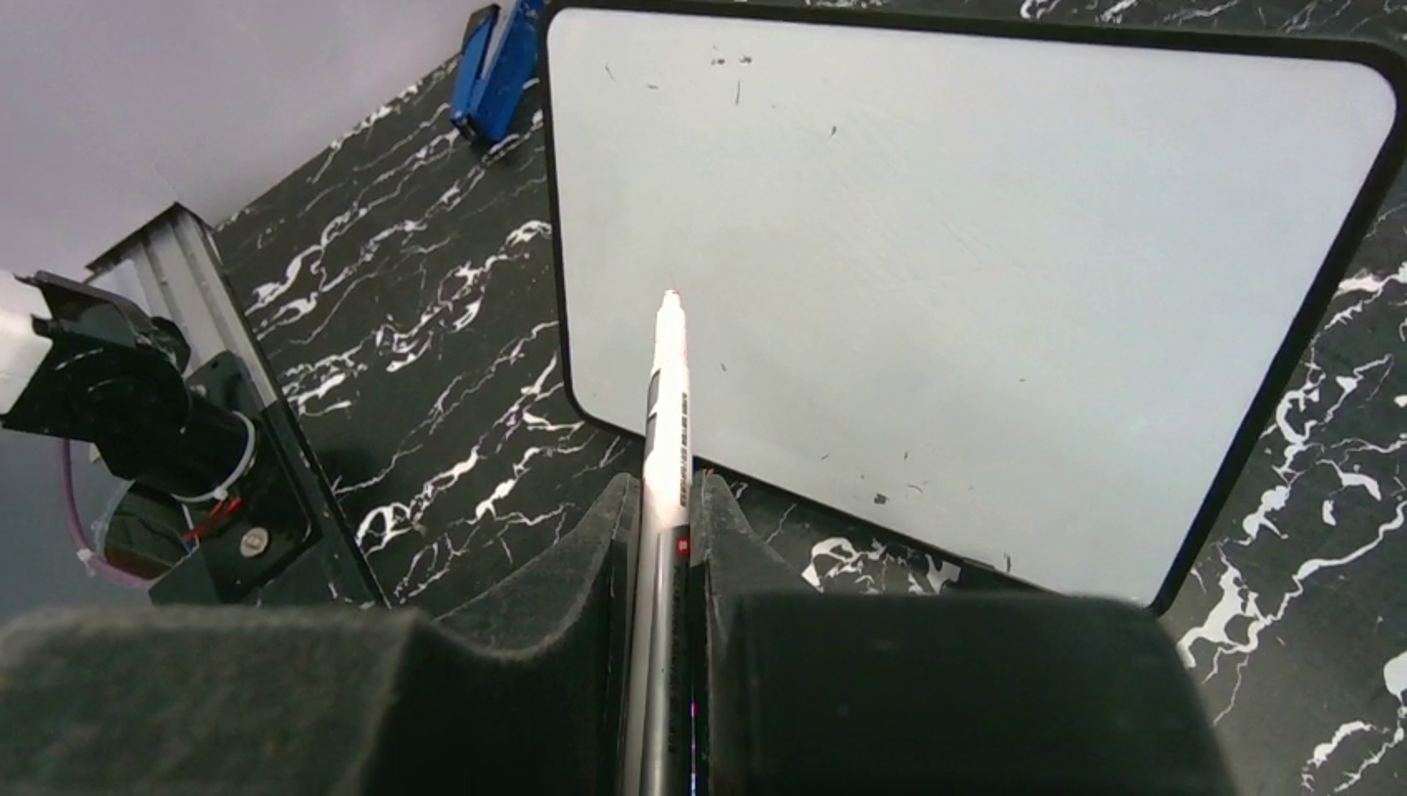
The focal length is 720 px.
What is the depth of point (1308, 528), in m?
0.309
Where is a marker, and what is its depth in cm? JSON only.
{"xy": [657, 713], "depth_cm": 10.5}
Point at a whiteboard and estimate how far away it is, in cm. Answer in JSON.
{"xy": [984, 232], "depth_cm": 24.7}
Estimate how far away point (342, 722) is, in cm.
3.2
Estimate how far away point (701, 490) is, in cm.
13.3
